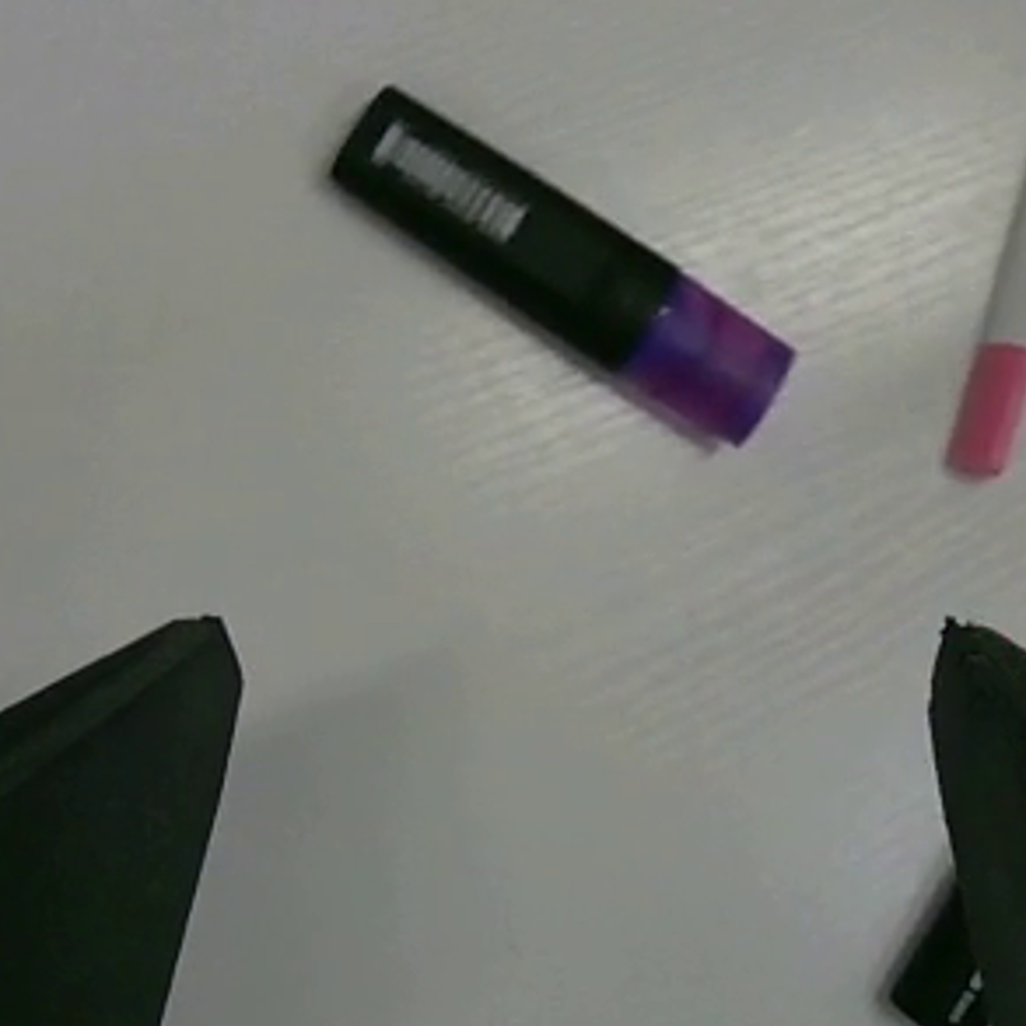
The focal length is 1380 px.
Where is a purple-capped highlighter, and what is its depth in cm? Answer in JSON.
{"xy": [498, 222], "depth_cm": 28.3}
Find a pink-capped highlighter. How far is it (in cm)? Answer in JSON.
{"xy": [996, 393], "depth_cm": 32.1}
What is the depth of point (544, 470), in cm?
29.9
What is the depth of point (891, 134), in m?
0.321
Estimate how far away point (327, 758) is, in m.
0.286
